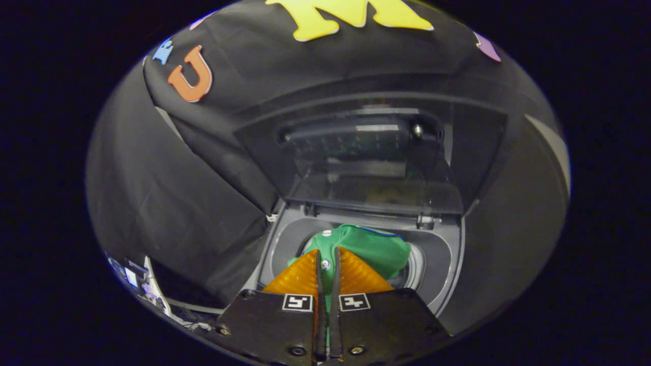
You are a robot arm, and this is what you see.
Q1. Say the depth of point (246,218). Answer in m.
A1. about 1.031 meters

Q2. Point (268,279) from point (263,230), distance (m)?
A2. about 1.022 meters

Q3. How do point (445,244) and point (315,214) compare, which is closer to the camera?
A3. point (445,244)

